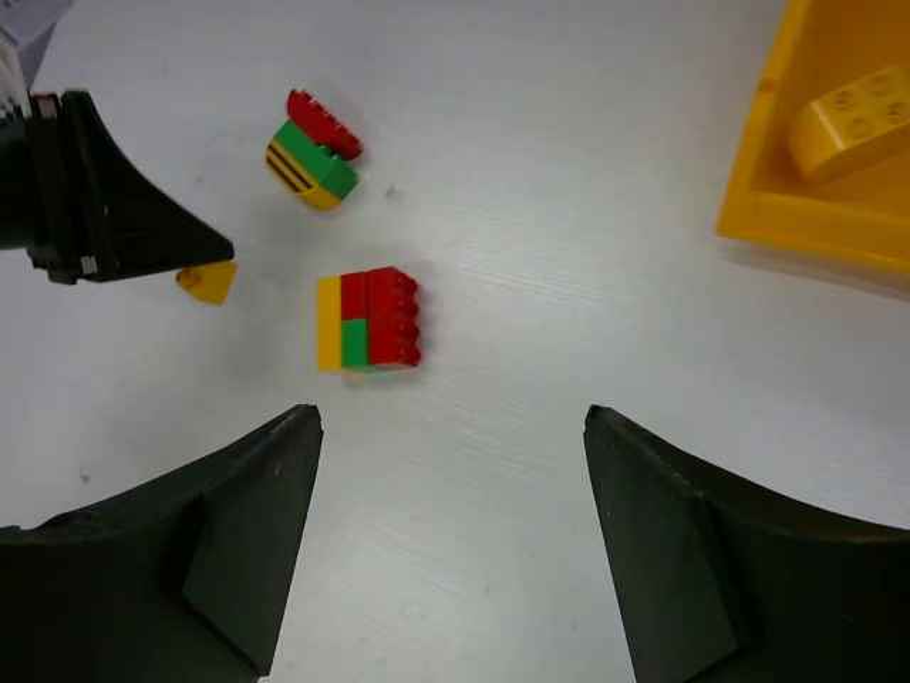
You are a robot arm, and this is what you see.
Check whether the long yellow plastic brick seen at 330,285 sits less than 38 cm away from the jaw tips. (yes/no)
Yes.
